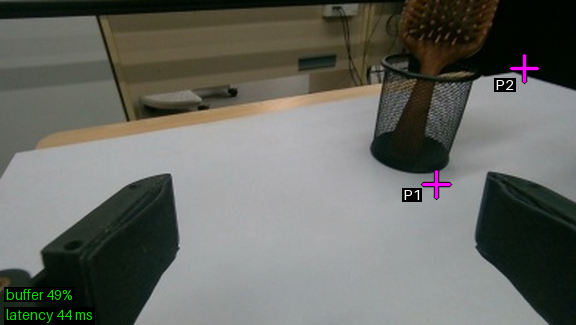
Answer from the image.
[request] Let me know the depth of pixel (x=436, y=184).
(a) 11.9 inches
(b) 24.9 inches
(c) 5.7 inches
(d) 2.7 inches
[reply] (a) 11.9 inches
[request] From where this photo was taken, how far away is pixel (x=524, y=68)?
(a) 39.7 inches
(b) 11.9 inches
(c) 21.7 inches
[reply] (a) 39.7 inches
